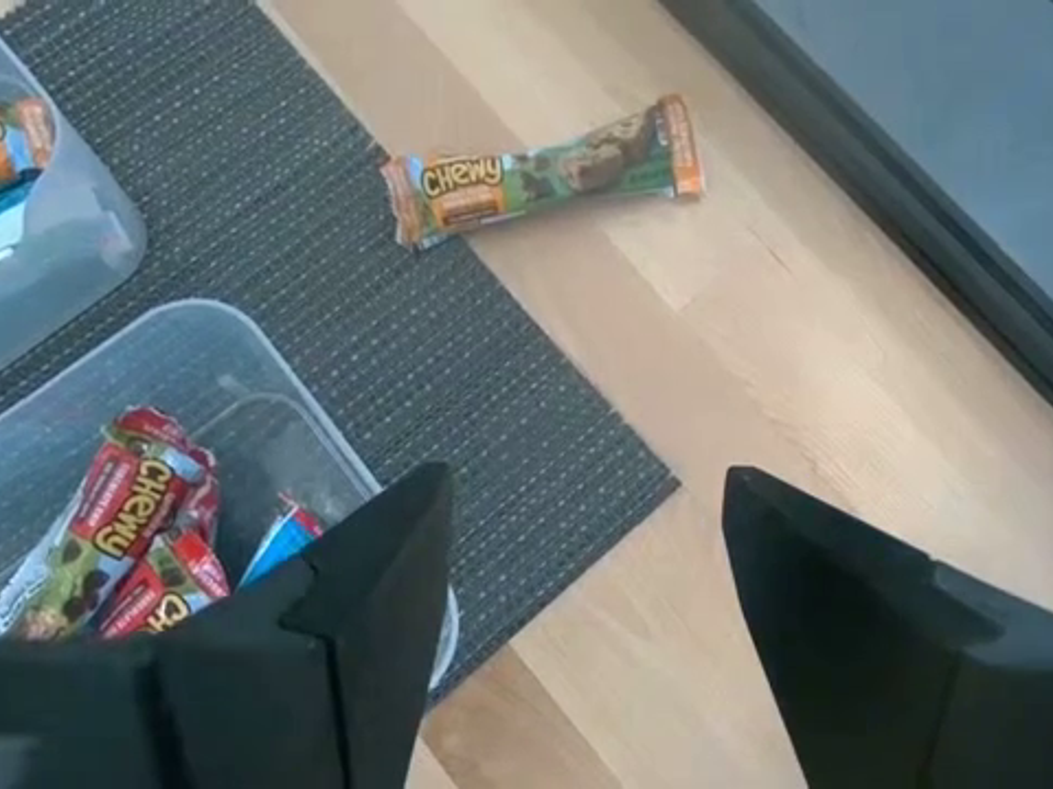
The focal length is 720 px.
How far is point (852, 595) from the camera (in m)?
0.07
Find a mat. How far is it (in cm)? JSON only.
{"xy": [472, 373], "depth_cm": 30.0}
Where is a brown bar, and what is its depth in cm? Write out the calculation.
Position in the image: (545, 172)
Edges: (393, 206), (694, 144)
Apparent span = √((694 - 393)² + (206 - 144)²) = 307 px
Real span ≈ 13.3 cm
Distance from the camera = focal length · real span / apparent span = 720 · 13.3 / 307 = 31.2 cm
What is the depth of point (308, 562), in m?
0.07
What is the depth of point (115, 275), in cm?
29.5
